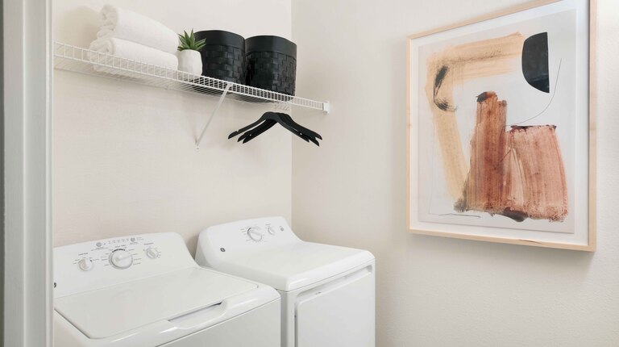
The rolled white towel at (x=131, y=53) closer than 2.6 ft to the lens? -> No
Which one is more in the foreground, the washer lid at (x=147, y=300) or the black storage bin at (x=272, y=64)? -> The washer lid
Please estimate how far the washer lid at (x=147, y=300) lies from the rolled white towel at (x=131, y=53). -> 2.6 ft
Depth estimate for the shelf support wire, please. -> 6.0 ft
